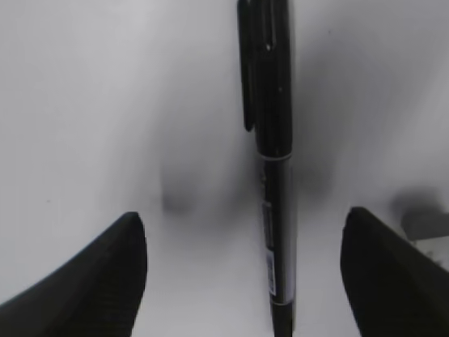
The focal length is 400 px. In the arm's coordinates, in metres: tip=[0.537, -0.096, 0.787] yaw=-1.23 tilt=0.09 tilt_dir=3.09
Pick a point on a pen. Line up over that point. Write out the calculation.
Pen: at (273, 164)
Spot straight below the gripper: (247, 207)
Error right in the image ≈ 0.009 m
Error up in the image ≈ 0.021 m
Image right, in the arm's axes = (cos(yaw), sin(yaw)) = (cos(-1.23), sin(-1.23)) = (0.334, -0.942)
Image up, in the arm's axes = (-sin(yaw), cos(yaw)) = (0.942, 0.334)
Move = error right × image right + error up × image up = 0.009 × (0.334, -0.942) + 0.021 × (0.942, 0.334) = (0.023, -0.001) m
Target = tip + move = (0.537, -0.096) + (0.023, -0.001) = (0.560, -0.097) m
Distance to move = √(0.023² + (-0.001)²) = 0.023 m
Lined up before moving (within 0.02 m)? 0.023 ≥ 0.02, so no
